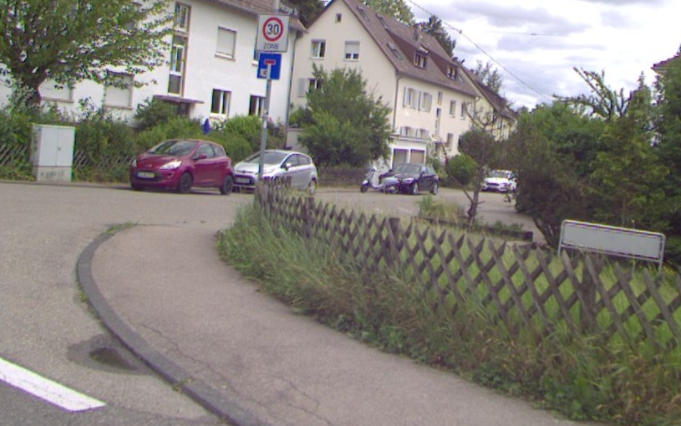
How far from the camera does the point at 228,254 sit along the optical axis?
9831 mm

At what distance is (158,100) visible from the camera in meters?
34.6

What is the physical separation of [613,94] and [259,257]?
21.6 m

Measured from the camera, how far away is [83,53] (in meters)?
24.5

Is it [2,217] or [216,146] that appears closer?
[2,217]

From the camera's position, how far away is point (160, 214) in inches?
630

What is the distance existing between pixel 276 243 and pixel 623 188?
1245 cm

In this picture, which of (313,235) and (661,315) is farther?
(313,235)

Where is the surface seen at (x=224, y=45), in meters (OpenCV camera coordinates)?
(-5.44, -7.59, 38.62)

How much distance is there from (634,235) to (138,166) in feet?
42.0

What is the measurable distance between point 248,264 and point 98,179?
15.1 meters

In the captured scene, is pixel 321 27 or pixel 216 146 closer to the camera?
pixel 216 146

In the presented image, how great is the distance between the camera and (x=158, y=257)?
30.7 feet

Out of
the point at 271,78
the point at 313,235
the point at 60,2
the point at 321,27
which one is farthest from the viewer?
the point at 321,27

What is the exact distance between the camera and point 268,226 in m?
8.72

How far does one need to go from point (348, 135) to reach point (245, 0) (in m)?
8.09

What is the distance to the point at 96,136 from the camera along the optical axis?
2294cm

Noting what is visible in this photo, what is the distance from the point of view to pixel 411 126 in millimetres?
61196

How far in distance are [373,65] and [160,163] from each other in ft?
124

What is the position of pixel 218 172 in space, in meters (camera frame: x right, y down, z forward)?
(-3.46, -1.12, 23.75)

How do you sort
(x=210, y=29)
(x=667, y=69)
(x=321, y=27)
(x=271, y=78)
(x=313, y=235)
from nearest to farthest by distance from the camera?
1. (x=313, y=235)
2. (x=271, y=78)
3. (x=667, y=69)
4. (x=210, y=29)
5. (x=321, y=27)

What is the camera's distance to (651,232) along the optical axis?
51.1 feet

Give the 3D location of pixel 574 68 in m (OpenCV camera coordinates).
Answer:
(8.05, -4.79, 27.74)
